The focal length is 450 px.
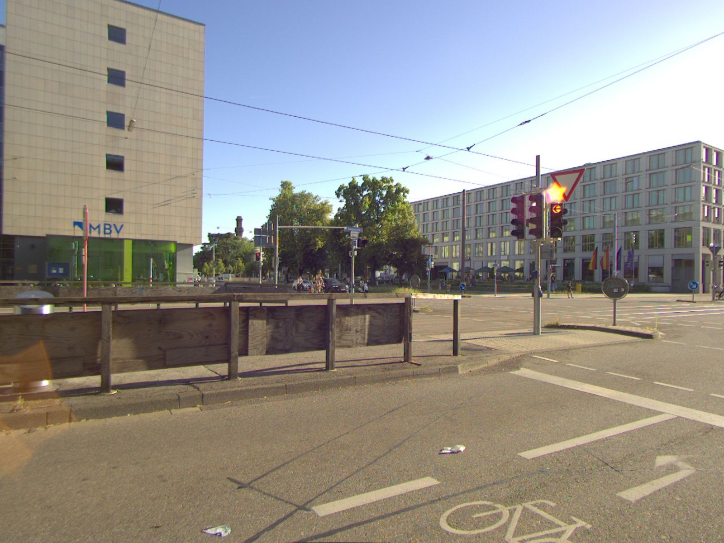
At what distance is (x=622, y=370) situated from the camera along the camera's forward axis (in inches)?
292

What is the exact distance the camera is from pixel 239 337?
5641 millimetres

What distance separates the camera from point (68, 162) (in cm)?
3300

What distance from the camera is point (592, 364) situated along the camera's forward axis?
25.9 ft

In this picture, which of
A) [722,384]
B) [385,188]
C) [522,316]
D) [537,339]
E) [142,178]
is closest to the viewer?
[722,384]

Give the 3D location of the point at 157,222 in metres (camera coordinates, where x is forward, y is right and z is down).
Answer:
(36.49, -17.16, -3.93)

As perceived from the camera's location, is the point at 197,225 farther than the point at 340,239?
No

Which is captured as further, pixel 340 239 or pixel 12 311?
pixel 340 239

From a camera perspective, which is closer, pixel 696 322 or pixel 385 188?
pixel 696 322

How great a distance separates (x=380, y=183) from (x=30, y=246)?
150 ft

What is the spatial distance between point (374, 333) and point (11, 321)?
14.9 ft

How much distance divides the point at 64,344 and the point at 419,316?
41.3ft

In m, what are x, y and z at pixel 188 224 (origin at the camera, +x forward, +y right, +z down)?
(37.87, -15.05, -3.88)

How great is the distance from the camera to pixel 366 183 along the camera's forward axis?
65001 mm

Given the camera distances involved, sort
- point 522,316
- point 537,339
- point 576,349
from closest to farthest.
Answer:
point 576,349 < point 537,339 < point 522,316

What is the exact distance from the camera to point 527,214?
39.2 feet

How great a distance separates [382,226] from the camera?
60359 millimetres

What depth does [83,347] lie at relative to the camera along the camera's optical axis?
15.5ft

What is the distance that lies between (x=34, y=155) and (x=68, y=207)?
13.5 ft

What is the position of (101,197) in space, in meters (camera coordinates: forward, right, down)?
(34.19, -20.58, -5.62)

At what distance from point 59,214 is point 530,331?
1376 inches

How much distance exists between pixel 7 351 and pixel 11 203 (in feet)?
115

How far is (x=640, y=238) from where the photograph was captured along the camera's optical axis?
7879 centimetres
